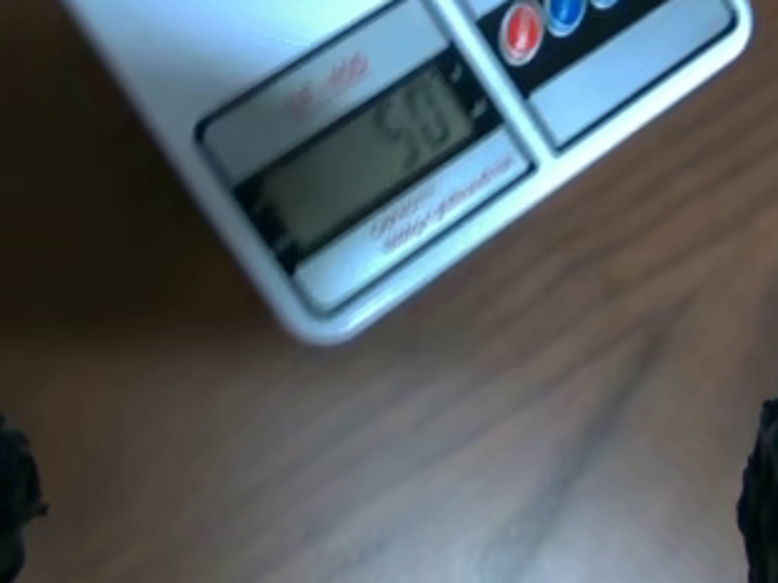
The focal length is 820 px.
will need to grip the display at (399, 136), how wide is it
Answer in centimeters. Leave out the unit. 1.9
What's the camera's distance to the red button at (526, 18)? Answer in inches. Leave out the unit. 8.2
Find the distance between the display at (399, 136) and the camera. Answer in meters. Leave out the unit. 0.200
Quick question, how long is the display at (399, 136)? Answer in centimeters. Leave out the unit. 5.3
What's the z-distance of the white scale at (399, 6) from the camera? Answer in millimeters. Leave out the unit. 203
